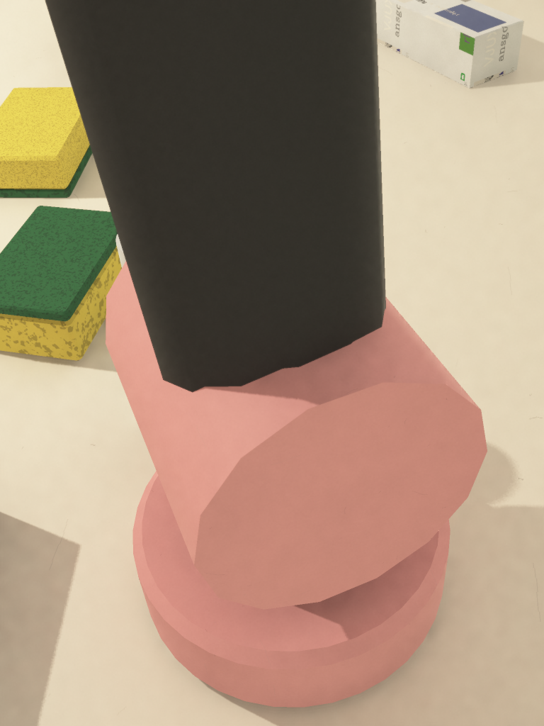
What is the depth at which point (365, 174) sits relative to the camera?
0.18 m

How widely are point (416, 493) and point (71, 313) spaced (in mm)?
222

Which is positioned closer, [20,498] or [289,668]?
[289,668]

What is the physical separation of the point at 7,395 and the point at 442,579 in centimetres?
22.7

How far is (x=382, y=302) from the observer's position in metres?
0.22

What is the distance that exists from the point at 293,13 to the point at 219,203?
39 millimetres

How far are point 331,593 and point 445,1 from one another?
0.53m

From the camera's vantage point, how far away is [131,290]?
0.828 feet

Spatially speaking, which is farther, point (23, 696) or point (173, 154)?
point (23, 696)

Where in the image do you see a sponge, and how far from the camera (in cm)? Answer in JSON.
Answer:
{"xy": [41, 143], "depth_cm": 52.2}

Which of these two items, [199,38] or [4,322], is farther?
[4,322]

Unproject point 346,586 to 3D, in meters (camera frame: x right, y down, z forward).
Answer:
(0.023, 0.068, 0.250)

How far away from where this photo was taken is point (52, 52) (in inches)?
27.51

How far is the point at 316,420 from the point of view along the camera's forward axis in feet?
0.64

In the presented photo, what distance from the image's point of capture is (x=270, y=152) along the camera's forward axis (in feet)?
0.52

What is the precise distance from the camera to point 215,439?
202mm

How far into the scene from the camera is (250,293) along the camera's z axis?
184 mm

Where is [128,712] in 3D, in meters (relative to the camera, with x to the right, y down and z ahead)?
(-0.049, 0.120, 0.283)
